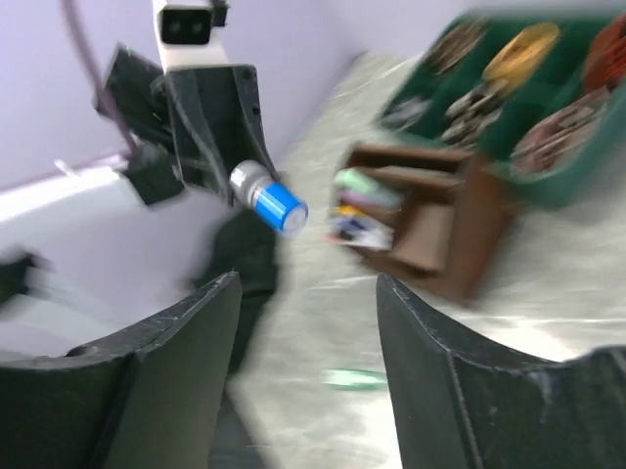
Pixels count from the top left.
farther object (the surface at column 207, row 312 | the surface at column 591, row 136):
the surface at column 591, row 136
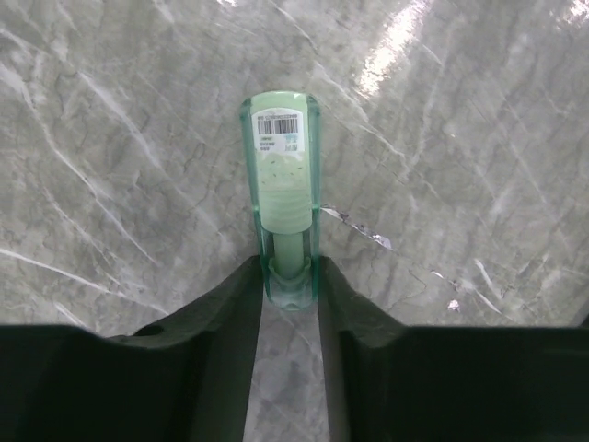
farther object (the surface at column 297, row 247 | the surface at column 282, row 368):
the surface at column 282, row 368
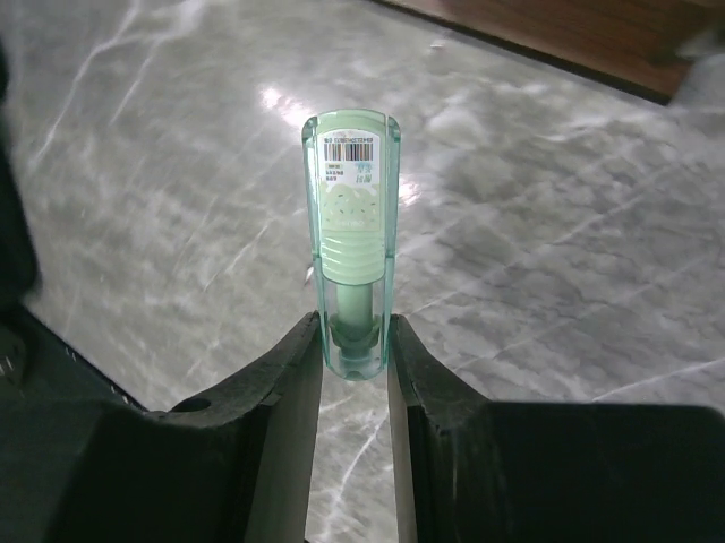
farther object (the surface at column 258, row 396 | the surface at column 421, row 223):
the surface at column 421, row 223
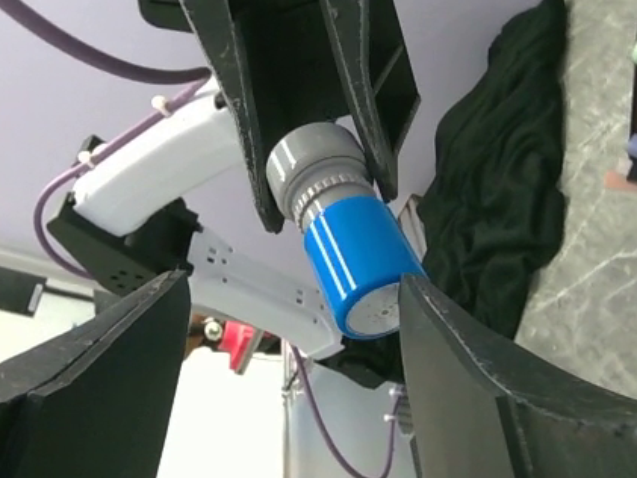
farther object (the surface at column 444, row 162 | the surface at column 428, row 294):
the surface at column 444, row 162
